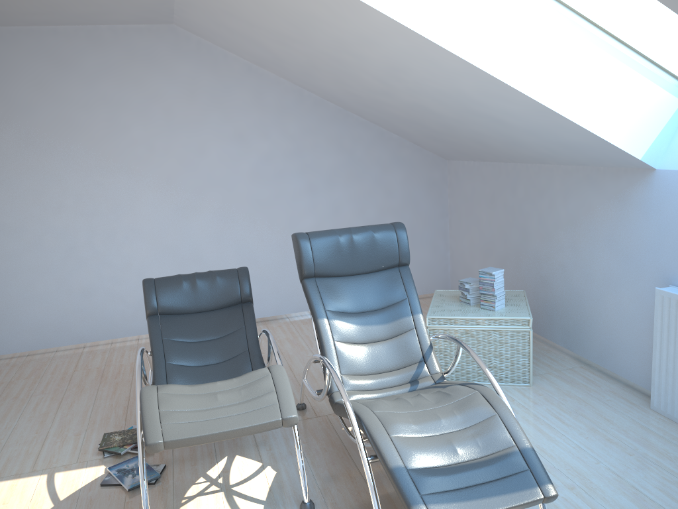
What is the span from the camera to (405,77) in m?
3.96

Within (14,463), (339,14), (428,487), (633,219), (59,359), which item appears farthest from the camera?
(59,359)

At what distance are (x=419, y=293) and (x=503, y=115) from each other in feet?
9.87

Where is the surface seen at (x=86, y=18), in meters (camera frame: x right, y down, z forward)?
(-2.13, -1.98, 4.95)

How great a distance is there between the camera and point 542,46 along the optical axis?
3281mm

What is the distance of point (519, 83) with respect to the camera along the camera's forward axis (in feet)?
10.8

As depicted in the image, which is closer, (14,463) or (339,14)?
(339,14)

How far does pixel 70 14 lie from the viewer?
4774mm

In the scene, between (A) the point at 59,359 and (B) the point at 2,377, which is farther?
(A) the point at 59,359

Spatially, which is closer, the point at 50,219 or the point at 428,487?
the point at 428,487

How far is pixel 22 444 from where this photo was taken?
383cm

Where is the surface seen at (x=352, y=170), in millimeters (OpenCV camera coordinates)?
(141, -870, 6101)

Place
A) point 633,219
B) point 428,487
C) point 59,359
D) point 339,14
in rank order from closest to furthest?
point 428,487 → point 339,14 → point 633,219 → point 59,359

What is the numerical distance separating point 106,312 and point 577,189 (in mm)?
4349

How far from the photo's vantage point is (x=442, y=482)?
2.42 m

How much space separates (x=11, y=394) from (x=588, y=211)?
4.65 meters

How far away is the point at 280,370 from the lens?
2910 mm

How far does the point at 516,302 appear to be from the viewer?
446cm

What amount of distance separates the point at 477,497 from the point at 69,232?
4.50m

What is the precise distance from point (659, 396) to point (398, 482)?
2.17 m

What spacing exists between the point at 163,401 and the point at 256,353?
1141 millimetres

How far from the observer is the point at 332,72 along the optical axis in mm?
4679

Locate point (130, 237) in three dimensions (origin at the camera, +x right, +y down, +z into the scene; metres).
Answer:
(-1.99, -0.16, 5.61)
